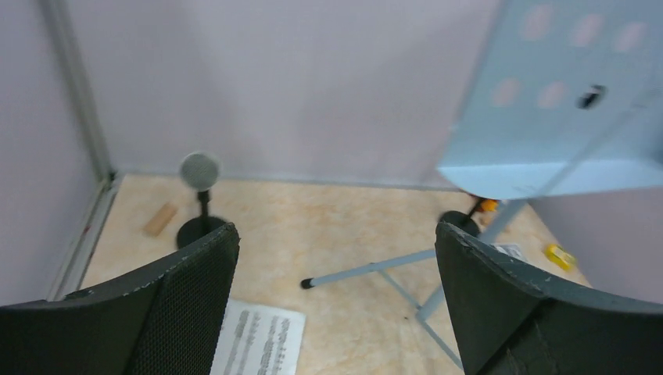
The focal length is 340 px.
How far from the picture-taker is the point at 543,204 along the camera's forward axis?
1050 millimetres

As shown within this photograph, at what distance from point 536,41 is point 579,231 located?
944 mm

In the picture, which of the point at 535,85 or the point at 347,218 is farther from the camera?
the point at 347,218

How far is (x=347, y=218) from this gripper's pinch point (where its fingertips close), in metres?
0.660

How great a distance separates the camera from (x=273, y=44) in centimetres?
62.9

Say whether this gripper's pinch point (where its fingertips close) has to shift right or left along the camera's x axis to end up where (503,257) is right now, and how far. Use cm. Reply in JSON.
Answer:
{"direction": "right", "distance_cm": 5.1}

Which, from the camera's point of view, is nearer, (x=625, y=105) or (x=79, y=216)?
(x=625, y=105)

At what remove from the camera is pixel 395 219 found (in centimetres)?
84.5

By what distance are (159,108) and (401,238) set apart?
59.7cm

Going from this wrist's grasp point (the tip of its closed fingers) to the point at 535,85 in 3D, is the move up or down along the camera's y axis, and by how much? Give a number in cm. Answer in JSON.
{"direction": "up", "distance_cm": 8.8}

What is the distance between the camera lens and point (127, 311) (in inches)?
2.75

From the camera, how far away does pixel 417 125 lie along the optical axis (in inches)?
32.56

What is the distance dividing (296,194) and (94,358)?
76.5cm

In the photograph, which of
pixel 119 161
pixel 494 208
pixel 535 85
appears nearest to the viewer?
pixel 535 85

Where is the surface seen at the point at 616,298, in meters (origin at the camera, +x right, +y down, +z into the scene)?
(0.060, 0.024, 0.072)

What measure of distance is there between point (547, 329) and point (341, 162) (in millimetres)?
808

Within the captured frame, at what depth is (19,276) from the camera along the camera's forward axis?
0.490 meters

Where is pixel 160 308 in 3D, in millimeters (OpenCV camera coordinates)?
(-44, 30, 83)

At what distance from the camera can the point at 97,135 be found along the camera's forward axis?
68.4cm

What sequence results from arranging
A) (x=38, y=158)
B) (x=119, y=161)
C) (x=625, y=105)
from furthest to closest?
(x=119, y=161), (x=38, y=158), (x=625, y=105)

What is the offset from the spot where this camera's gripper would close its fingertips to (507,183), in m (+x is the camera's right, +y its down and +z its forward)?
(0.124, -0.022, 0.095)

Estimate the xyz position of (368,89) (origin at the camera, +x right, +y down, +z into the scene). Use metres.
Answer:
(0.068, -0.213, 0.733)

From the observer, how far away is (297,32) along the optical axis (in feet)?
2.034

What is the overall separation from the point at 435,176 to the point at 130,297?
0.954 m

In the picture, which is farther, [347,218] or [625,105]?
[347,218]

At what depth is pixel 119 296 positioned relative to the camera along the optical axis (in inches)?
2.79

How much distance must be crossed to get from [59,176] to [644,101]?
2.621ft
